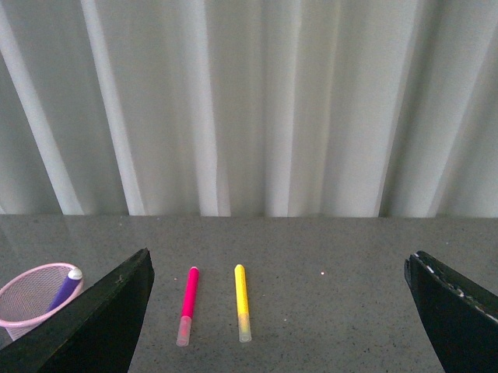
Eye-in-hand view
If the camera were pointing due south, would the pink pen near [191, 291] be west or east of the purple pen near [75, 275]?
west
A box must be placed so both the purple pen near [75, 275] and the pink pen near [191, 291] are to its left in the image. Which one should it sit just beside, the pink pen near [191, 291] or the purple pen near [75, 275]?
the pink pen
